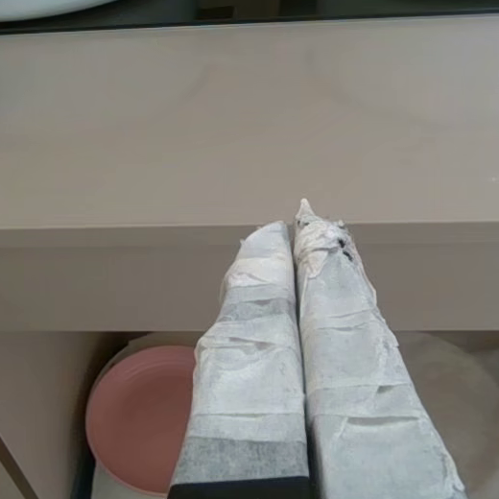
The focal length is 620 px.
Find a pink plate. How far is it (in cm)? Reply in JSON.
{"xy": [138, 408], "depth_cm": 76.5}
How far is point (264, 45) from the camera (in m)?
0.512
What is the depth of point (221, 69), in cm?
48.6
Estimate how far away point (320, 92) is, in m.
0.453
